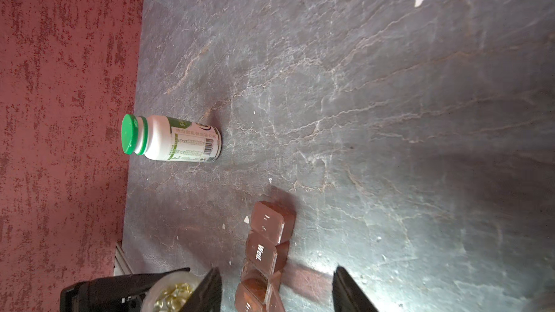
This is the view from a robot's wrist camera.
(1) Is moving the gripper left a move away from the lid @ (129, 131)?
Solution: Nope
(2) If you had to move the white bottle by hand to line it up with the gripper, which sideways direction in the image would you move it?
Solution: Right
